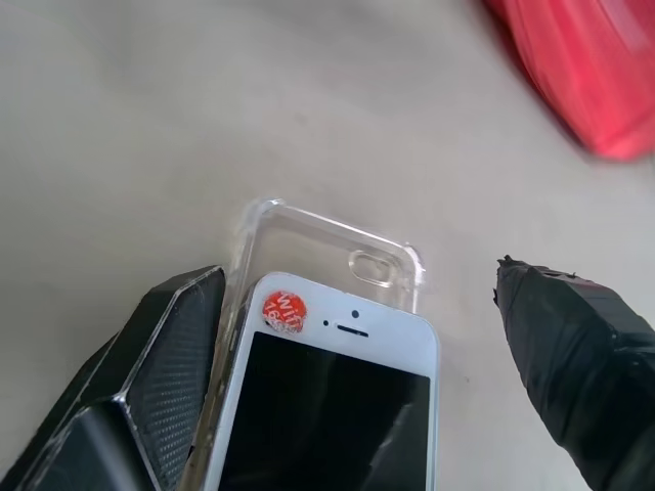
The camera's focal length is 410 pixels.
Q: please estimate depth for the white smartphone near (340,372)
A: ~10.0cm
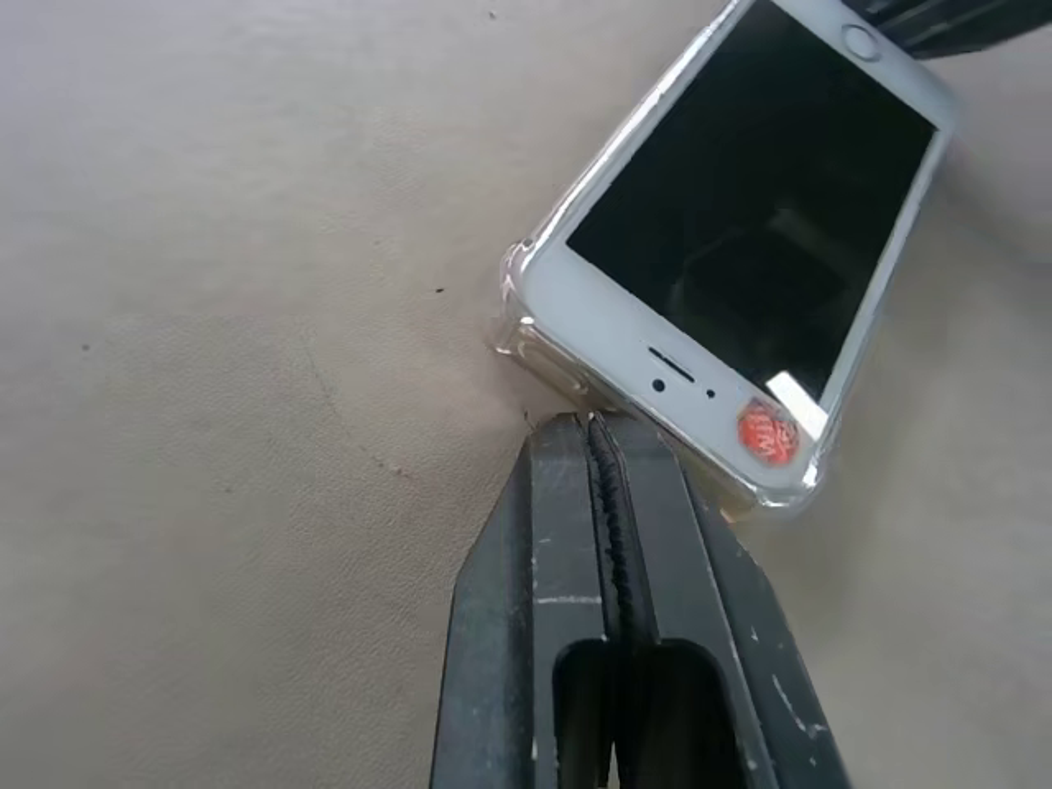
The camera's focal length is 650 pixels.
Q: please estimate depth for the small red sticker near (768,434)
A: ~10.6cm
